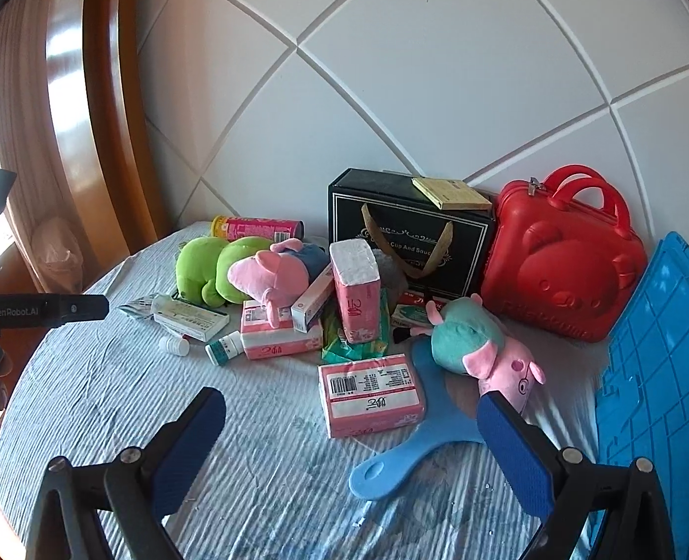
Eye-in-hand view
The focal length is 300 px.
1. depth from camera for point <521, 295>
Point <521, 295> has a depth from the camera of 44.8 centimetres.
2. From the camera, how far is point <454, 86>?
The camera is separated from point <454, 86> by 43.0 centimetres.
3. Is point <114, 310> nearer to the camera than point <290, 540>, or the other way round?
Looking at point <290, 540> and point <114, 310>, the camera sits closer to point <290, 540>.
